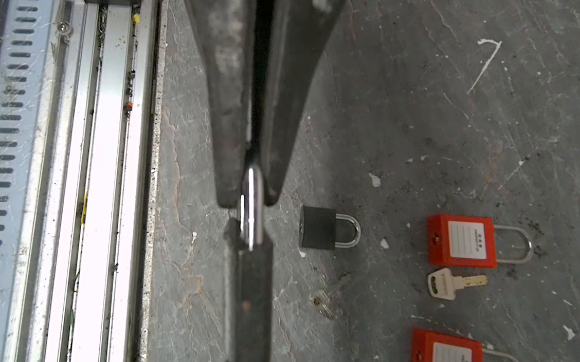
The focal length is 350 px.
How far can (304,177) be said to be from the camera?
1.010 feet

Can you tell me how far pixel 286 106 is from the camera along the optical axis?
77 millimetres

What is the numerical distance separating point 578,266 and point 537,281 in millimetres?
43

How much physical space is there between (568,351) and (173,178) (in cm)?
35.7

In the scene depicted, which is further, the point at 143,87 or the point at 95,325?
the point at 143,87

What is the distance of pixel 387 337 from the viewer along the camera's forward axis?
29.5cm

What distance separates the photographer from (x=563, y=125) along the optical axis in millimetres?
370

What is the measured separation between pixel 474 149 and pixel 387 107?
8.8 cm

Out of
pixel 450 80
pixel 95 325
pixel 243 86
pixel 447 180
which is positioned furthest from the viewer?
pixel 450 80

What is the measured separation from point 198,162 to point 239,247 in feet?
0.727

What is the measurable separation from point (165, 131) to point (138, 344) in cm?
16.4

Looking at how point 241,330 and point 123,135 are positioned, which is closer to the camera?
point 241,330

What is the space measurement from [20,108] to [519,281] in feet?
1.471

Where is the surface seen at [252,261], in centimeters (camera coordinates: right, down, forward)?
(-1.0, 1.8, 8.3)

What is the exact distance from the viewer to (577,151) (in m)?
0.367

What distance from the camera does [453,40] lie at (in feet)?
1.206

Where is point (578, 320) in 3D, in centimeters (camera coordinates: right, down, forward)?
(24.1, 11.1, 33.2)

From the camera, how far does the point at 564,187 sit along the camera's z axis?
0.356 metres

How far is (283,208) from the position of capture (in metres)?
0.299

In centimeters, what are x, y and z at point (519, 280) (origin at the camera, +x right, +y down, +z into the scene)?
(19.3, 8.0, 32.9)

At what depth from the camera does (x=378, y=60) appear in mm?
346

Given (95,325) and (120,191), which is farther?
(120,191)

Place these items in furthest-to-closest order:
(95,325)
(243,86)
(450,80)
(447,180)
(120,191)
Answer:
(450,80)
(447,180)
(120,191)
(95,325)
(243,86)
